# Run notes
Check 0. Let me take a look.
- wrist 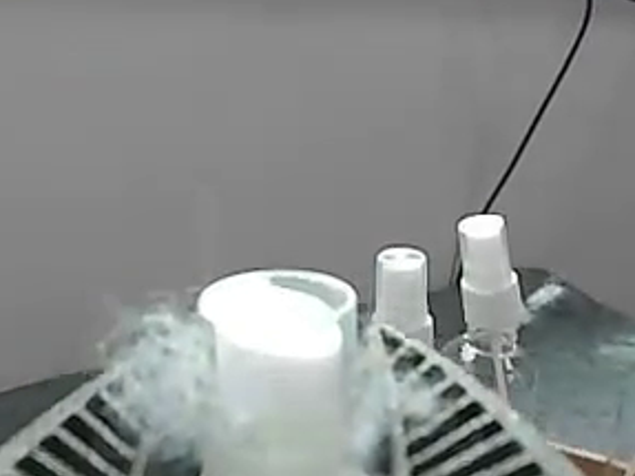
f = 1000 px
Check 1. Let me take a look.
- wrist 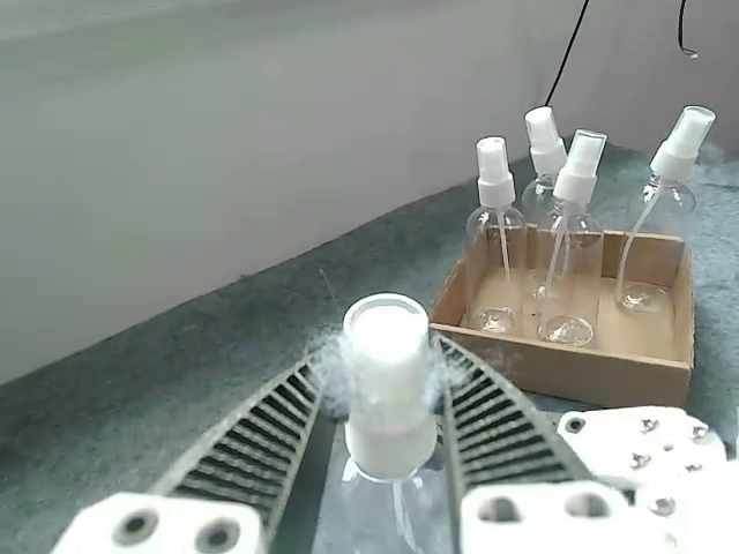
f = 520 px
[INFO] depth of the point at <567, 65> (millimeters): 667
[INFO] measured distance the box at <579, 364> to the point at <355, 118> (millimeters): 332
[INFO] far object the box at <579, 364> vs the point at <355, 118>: point at <355, 118>
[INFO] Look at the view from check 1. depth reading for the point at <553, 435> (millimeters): 94
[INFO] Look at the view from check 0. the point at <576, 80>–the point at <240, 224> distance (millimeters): 320
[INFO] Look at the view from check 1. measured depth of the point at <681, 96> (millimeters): 852
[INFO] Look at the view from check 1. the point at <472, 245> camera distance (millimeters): 354
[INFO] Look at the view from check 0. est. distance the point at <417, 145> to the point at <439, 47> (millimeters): 66
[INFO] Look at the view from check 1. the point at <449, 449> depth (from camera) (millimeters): 96
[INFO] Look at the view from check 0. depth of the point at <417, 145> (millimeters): 675
